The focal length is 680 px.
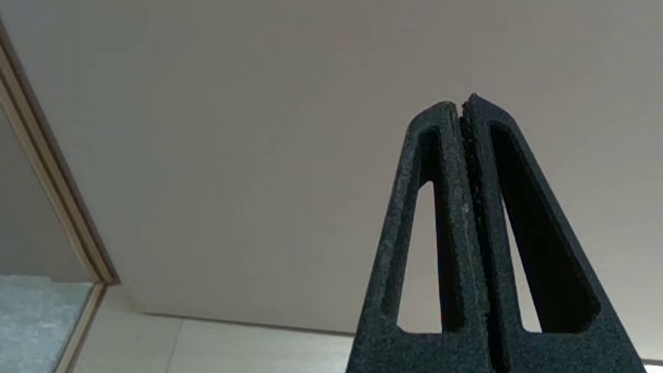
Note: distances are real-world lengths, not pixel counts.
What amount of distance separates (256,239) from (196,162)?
0.129m

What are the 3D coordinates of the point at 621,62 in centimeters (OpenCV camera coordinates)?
(25.8, -11.0, 57.7)

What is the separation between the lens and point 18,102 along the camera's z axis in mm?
770

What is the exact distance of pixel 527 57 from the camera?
59.3 cm

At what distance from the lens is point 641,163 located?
0.650 meters

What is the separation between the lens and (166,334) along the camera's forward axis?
38.39 inches

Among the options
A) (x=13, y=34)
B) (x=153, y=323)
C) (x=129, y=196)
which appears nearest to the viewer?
(x=13, y=34)

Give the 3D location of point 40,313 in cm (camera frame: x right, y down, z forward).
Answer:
(-40.3, 17.7, 100.0)

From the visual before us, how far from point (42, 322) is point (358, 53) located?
63.5 cm

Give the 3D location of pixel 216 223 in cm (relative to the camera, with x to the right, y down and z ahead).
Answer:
(-13.6, 4.4, 83.8)

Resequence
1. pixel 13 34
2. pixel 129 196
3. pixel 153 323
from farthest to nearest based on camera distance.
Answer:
1. pixel 153 323
2. pixel 129 196
3. pixel 13 34

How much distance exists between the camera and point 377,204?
75.1 centimetres

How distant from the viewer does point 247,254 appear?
866mm

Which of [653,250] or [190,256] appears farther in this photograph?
[190,256]

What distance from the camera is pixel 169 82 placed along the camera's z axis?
0.696m

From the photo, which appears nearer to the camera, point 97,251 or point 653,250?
point 653,250

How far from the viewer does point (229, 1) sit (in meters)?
0.616

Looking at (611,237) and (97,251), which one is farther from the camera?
(97,251)

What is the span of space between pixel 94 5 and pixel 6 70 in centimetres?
15.6

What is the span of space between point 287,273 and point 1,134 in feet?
1.226

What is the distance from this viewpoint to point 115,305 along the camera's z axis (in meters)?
1.013

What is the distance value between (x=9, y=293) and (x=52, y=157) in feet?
0.999

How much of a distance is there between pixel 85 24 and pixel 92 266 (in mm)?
435
